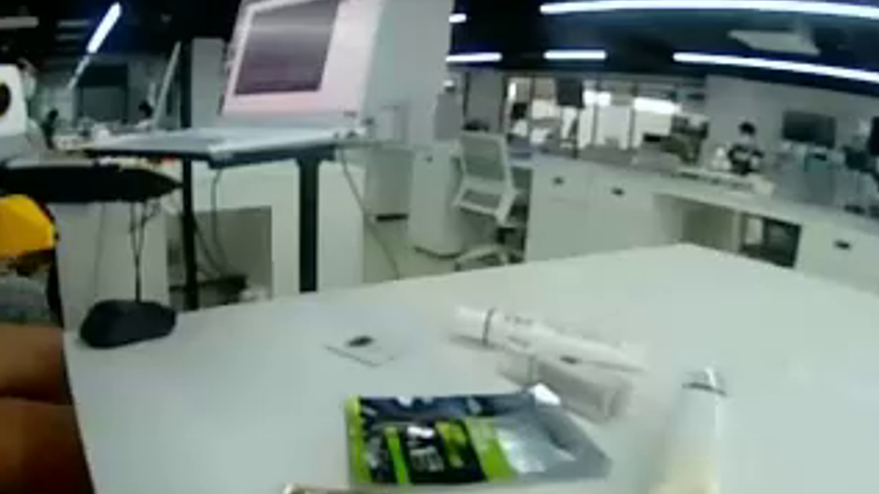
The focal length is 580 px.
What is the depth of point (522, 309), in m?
0.672
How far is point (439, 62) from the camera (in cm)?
489.7
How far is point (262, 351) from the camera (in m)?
0.487
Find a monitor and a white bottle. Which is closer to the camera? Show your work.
Monitor: at (306, 40), depth ≈ 79.0 cm
White bottle: at (503, 331), depth ≈ 53.2 cm
Comparison: 53.2 < 79.0
Closer to the camera: white bottle
